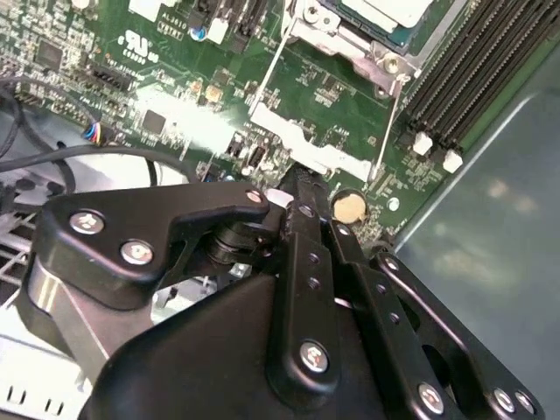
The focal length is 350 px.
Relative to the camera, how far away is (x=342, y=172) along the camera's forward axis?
20.4cm

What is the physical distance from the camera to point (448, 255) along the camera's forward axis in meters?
0.21

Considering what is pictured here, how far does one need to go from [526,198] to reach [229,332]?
18.6 cm

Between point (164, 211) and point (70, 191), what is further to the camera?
point (70, 191)

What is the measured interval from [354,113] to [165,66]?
0.10 metres

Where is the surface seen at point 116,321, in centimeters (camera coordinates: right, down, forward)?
(-3.0, 2.1, 6.5)

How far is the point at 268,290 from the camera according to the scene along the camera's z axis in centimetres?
8.2

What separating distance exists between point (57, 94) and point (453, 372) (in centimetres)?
21.6

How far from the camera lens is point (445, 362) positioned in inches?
3.79

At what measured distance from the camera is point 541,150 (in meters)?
0.16

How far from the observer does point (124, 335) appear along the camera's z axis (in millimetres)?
63

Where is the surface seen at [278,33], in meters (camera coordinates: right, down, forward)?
(0.000, -0.085, 0.168)

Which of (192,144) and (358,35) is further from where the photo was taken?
(192,144)

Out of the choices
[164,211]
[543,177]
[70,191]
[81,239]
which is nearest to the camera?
[81,239]

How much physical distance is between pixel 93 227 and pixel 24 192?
0.19m

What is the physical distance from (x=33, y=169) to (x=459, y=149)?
0.834 feet

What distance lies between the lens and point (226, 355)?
0.06 m

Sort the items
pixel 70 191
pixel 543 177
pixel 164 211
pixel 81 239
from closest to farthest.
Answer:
pixel 81 239 → pixel 164 211 → pixel 543 177 → pixel 70 191

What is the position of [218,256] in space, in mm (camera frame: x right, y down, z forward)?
(-19, 15, 108)

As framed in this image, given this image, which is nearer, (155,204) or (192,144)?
(155,204)

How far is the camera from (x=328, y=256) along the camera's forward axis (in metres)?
0.10

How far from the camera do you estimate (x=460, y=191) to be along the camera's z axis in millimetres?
194

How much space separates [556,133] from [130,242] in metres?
0.18
